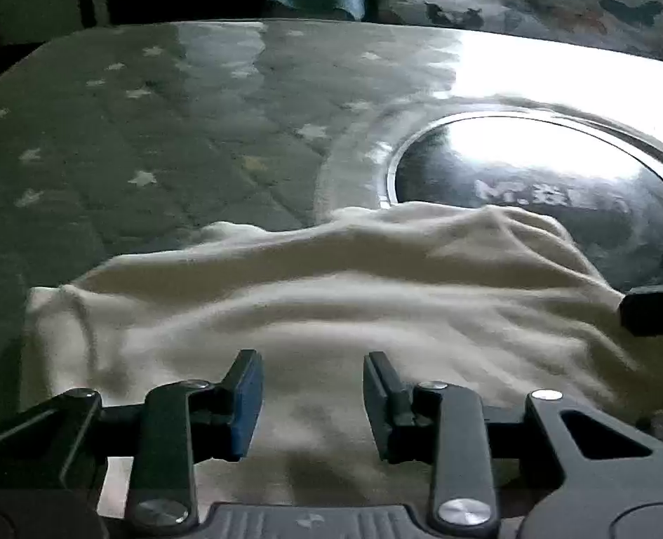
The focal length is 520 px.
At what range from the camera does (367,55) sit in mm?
511

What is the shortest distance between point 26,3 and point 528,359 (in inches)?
111.27

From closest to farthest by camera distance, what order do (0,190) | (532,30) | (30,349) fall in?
1. (30,349)
2. (0,190)
3. (532,30)

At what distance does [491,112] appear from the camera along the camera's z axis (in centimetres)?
42.1

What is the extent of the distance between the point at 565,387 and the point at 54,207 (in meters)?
0.327

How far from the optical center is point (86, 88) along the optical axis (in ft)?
1.551

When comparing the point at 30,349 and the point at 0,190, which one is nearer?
the point at 30,349

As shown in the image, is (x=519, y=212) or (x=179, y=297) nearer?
(x=179, y=297)

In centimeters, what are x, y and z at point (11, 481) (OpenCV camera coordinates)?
(-4.7, 3.2, 6.2)

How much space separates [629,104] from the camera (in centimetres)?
44.9

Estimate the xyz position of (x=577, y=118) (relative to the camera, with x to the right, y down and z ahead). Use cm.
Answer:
(22.5, -13.4, 42.5)

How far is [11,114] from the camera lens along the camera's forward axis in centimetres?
44.0

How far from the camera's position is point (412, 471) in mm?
170

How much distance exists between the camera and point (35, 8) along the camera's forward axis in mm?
2084

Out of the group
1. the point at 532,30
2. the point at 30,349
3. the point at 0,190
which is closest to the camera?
the point at 30,349

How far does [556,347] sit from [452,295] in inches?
2.16

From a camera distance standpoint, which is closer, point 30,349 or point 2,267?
point 30,349

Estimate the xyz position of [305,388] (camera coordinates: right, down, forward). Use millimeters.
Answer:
(-10, 45, 196)

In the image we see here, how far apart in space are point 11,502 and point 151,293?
7.15 inches

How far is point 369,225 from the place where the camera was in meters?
0.259

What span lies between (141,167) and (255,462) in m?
0.257

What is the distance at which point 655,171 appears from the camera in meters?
0.365

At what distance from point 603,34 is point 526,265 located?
173.6 centimetres
